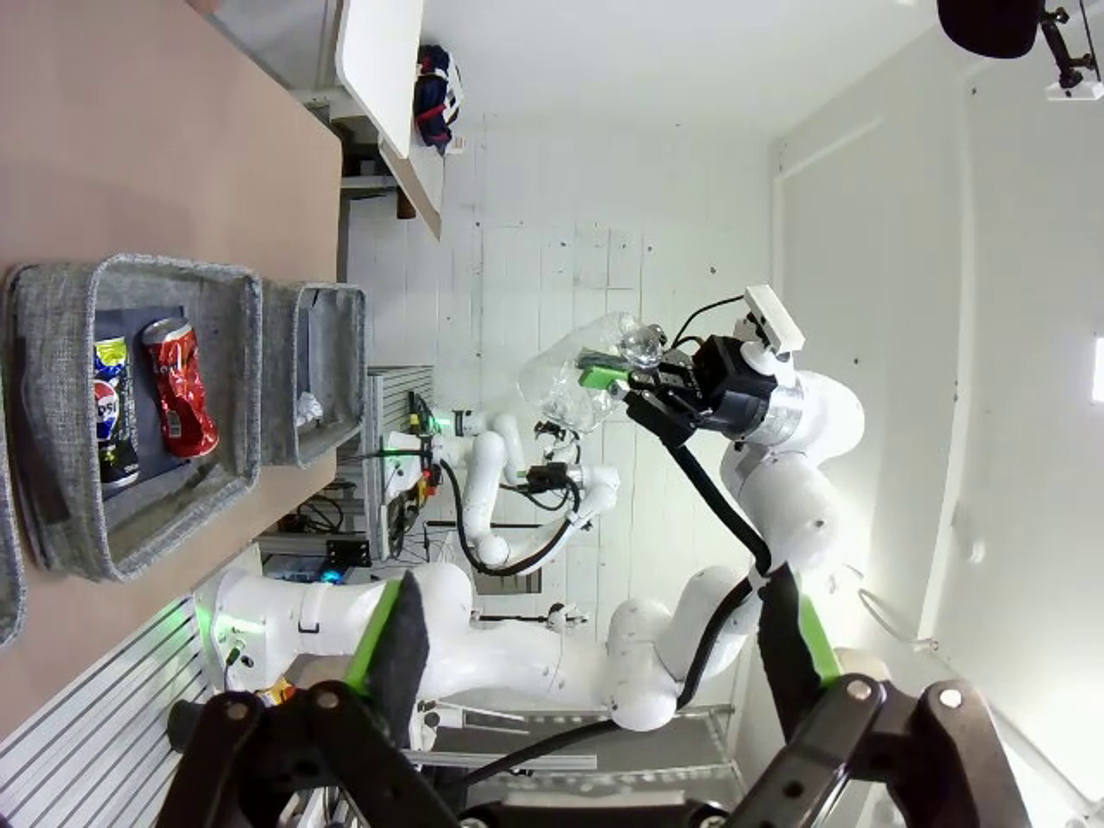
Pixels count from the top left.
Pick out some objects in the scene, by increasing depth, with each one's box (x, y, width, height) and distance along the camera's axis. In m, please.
gray fabric bin: [7, 254, 253, 326]; 0.293 m
crushed Pepsi can: [93, 338, 47, 155]; 0.375 m
crushed red soda can: [141, 317, 78, 142]; 0.509 m
gray fabric bin: [260, 281, 106, 186]; 0.910 m
white table: [335, 0, 110, 238]; 1.114 m
dark blue bag: [414, 45, 48, 110]; 2.158 m

